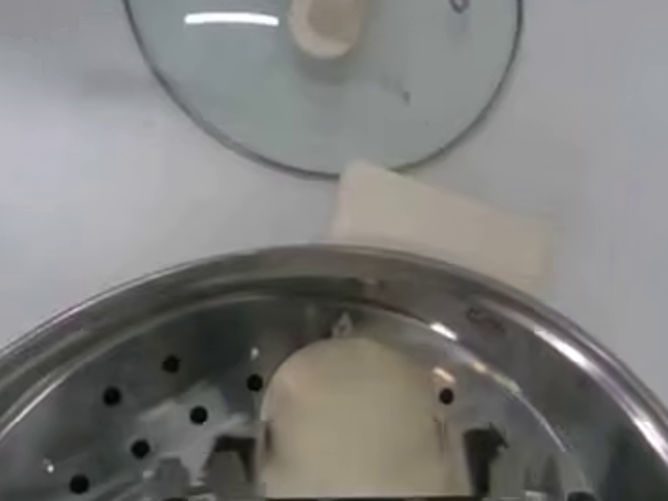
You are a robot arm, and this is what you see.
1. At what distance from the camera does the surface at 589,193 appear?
The camera sees the surface at 589,193 at a depth of 46.4 centimeters.
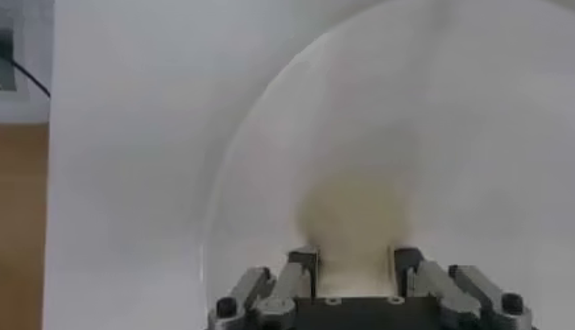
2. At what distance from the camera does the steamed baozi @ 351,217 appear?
The camera sees the steamed baozi @ 351,217 at a depth of 25.6 centimeters.
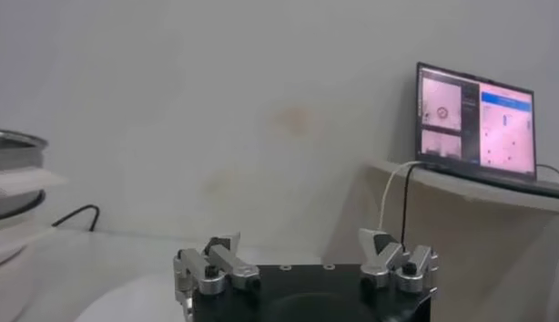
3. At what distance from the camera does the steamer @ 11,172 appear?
The camera sees the steamer @ 11,172 at a depth of 31.5 centimeters.
